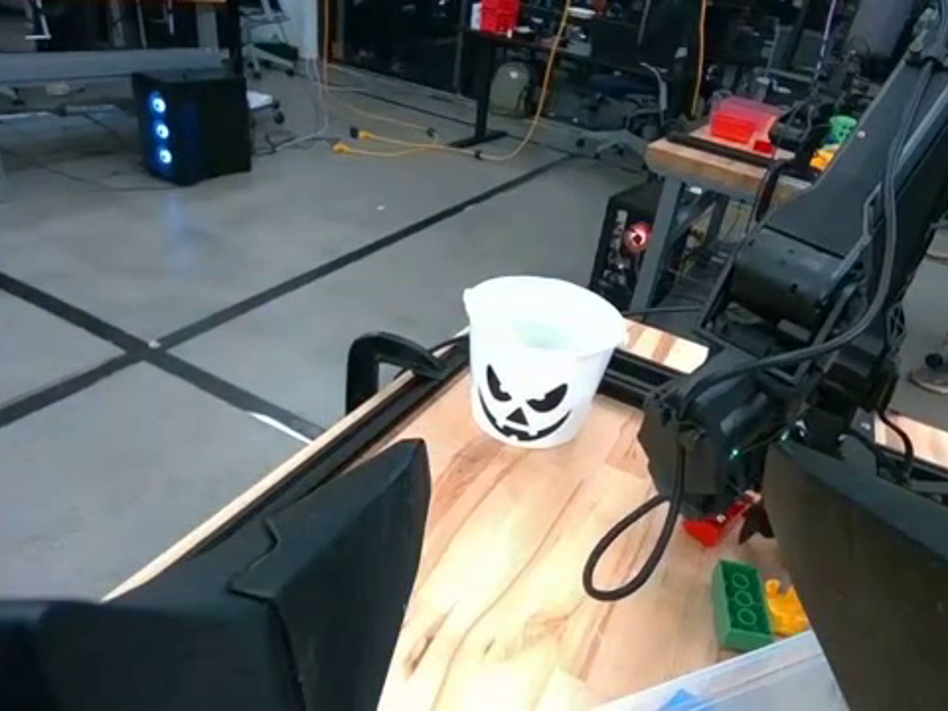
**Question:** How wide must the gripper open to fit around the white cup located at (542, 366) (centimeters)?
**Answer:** In reality, the white cup located at (542, 366) is 12.4 cm wide.

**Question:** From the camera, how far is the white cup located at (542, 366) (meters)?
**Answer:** In camera coordinates, the white cup located at (542, 366) has a depth of 0.547 m.

